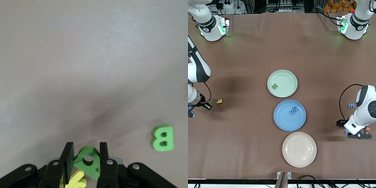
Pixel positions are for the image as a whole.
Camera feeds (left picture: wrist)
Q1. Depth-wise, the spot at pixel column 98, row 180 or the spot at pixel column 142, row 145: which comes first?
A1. the spot at pixel column 98, row 180

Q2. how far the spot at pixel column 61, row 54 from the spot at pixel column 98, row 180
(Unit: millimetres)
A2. 138 millimetres

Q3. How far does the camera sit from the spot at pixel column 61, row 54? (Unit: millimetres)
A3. 178 millimetres

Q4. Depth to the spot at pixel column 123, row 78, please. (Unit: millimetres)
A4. 181 millimetres

